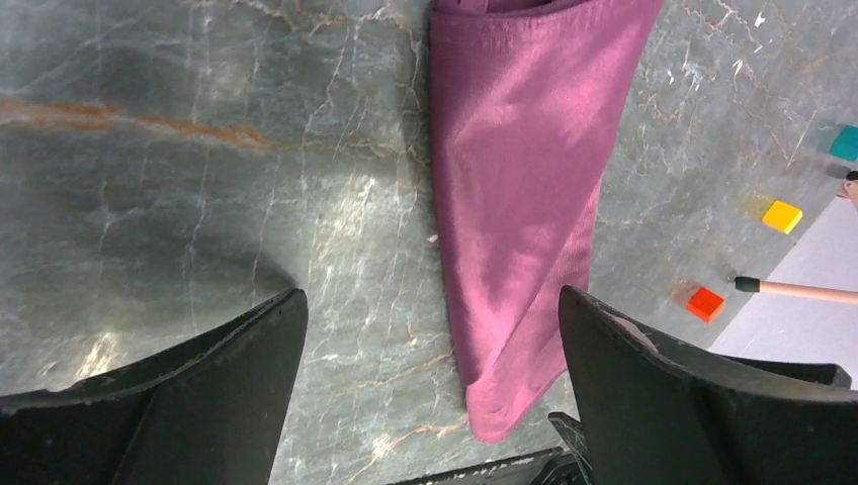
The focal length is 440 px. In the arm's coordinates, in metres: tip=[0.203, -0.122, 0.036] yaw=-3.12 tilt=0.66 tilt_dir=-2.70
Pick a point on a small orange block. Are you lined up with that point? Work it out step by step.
Small orange block: at (707, 303)
Going straight down, the gripper lands at: (385, 255)
Offset right in the image: about 0.373 m
Offset up in the image: about -0.225 m
Image right, in the arm's axes = (cos(yaw), sin(yaw)) = (cos(-3.12), sin(-3.12)) = (-1.000, -0.022)
Image up, in the arm's axes = (-sin(yaw), cos(yaw)) = (0.022, -1.000)
Move = offset right * image right + offset up * image up = 0.373 * (-1.000, -0.022) + (-0.225) * (0.022, -1.000) = (-0.378, 0.217) m
Target = tip + move = (0.203, -0.122) + (-0.378, 0.217) = (-0.175, 0.095) m
Distance to move = sqrt((-0.378)^2 + 0.217^2) = 0.436 m
Lined up (within 0.02 m)? 0.436 >= 0.02, so no
